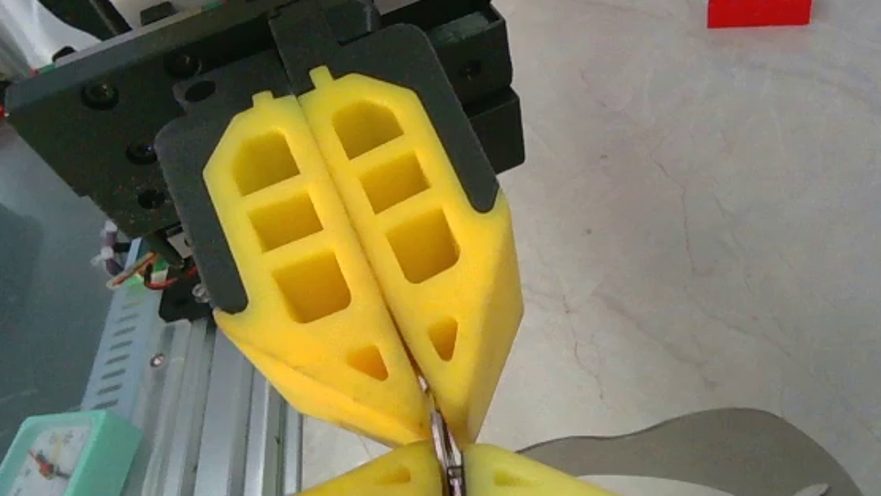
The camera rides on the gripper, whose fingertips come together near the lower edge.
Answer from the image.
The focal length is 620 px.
- What translation of the gripper, in its own frame, lands the fingertips on the teal clock seen at x=43, y=477 (inches)? Round it. Spell it out.
- left eight inches, down seven inches, forward seven inches
